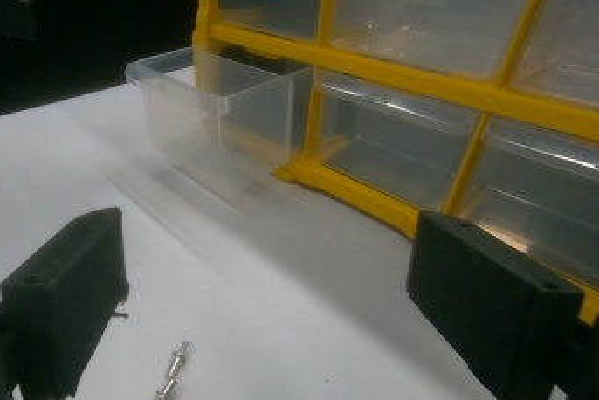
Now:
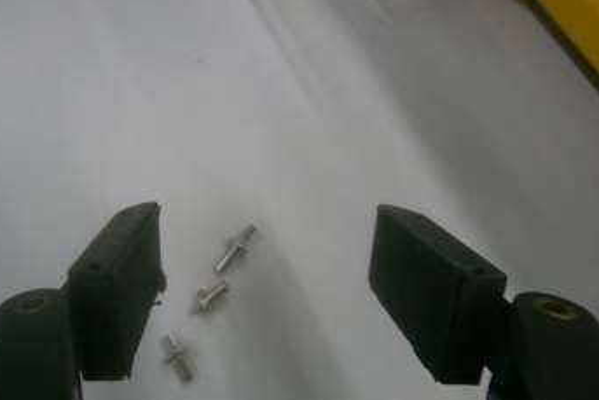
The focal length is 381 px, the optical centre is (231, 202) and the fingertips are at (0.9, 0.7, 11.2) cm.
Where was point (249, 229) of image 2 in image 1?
[185, 343]
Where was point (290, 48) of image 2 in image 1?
[194, 242]
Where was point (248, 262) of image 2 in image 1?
[189, 368]
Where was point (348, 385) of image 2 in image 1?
out of view
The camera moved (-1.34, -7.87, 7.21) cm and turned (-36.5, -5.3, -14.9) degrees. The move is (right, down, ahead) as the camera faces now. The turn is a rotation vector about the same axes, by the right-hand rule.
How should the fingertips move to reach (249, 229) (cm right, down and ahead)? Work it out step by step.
In image 1: (185, 343)
Lens distortion: small
With the camera's turn undone = (185, 343) rotated by (36.5, 5.3, 14.9) degrees = (220, 82)
Shift in y = 82 - 229 = -147 px
Pixels from centre = 82 - 202 = -120 px
Depth = (focal length * move down - pixels from centre * move ahead) / shift = (381 * (-7.87) - (-120) * 7.21) / (-147) = (-2998.47 - (-865.2)) / (-147) = -2133.27 / (-147) = 14.5 cm
Right of the camera = (x - centre x) * depth / focal length = (249 - 231) * 14.5 / 381 = 0.7 cm
Down from the camera = (y - centre y) * depth / focal length = (229 - 202) * 14.5 / 381 = 1.0 cm
From the fingertips = (right, down, depth) - fingertips = (0.7, 1.0, 14.5) - (0.9, 0.7, 11.2) = (-0.2, 0.3, 3.3) cm
Would the fingertips close on that exact spot? no
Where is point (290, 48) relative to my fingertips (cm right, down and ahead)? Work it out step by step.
In image 1: (194, 242)
Lens distortion: small
With the camera's turn undone = (194, 242) rotated by (36.5, 5.3, 14.9) degrees = (253, -27)
Shift in y = -27 - 48 = -75 px
Pixels from centre = -27 - 202 = -229 px
Depth = (focal length * move down - pixels from centre * move ahead) / shift = (381 * (-7.87) - (-229) * 7.21) / (-75) = (-2998.47 - (-1651.09)) / (-75) = -1347.38 / (-75) = 18.0 cm
Right of the camera = (x - centre x) * depth / focal length = (290 - 231) * 18.0 / 381 = 2.8 cm
Down from the camera = (y - centre y) * depth / focal length = (48 - 202) * 18.0 / 381 = -7.3 cm
From the fingertips = (right, down, depth) - fingertips = (2.8, -7.3, 18.0) - (0.9, 0.7, 11.2) = (1.9, -8.0, 6.8) cm
Would the fingertips close on that exact spot? no
